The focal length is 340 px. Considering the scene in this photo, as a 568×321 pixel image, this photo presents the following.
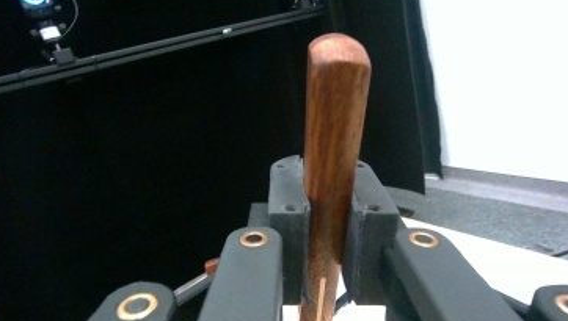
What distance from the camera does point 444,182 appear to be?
197.3cm

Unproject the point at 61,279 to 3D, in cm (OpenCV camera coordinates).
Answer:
(-69.1, 37.2, 105.8)

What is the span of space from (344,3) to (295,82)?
1.278 ft

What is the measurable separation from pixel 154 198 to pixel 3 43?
61.2 cm

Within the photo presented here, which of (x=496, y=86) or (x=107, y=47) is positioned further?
(x=496, y=86)

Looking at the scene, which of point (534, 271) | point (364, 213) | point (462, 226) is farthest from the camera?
point (462, 226)

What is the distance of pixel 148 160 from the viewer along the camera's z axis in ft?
3.837

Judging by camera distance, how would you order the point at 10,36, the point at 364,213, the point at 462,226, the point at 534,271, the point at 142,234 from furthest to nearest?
1. the point at 462,226
2. the point at 142,234
3. the point at 10,36
4. the point at 534,271
5. the point at 364,213

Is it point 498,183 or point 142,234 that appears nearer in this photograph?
point 142,234

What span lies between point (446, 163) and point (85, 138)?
1.826m

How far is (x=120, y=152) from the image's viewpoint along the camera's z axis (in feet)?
3.664

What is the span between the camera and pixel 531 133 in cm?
156.4

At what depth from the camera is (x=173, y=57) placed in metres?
1.186

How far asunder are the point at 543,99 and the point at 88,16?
1.797m

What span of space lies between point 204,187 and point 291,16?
0.767 metres

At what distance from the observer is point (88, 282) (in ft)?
3.612

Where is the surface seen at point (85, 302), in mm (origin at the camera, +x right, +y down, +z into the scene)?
(-645, 465, 1103)

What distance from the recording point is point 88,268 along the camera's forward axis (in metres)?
1.097

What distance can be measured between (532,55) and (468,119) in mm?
422

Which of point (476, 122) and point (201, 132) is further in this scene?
point (476, 122)

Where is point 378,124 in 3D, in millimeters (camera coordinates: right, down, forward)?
(443, -168, 1586)

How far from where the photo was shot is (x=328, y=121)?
7.1 cm

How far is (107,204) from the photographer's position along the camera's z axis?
3.652 ft
